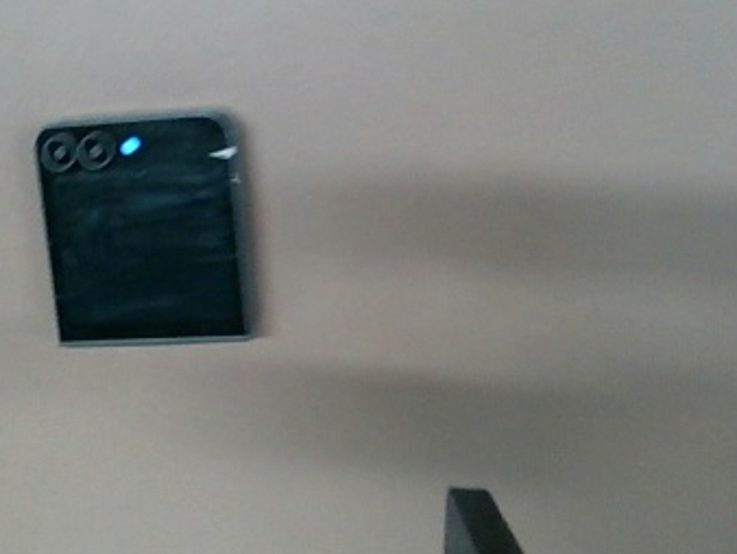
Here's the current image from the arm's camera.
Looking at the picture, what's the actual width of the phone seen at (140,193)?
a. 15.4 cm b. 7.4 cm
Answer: b.
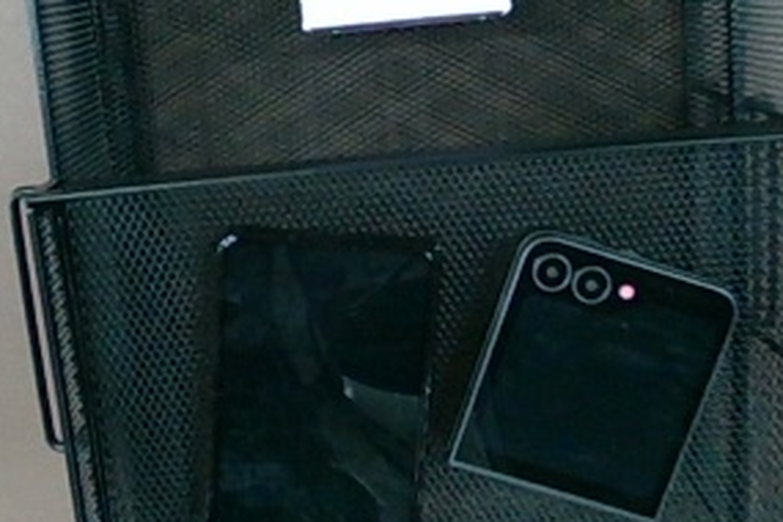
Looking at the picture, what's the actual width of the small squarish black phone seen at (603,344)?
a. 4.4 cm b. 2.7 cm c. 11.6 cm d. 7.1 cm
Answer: d.
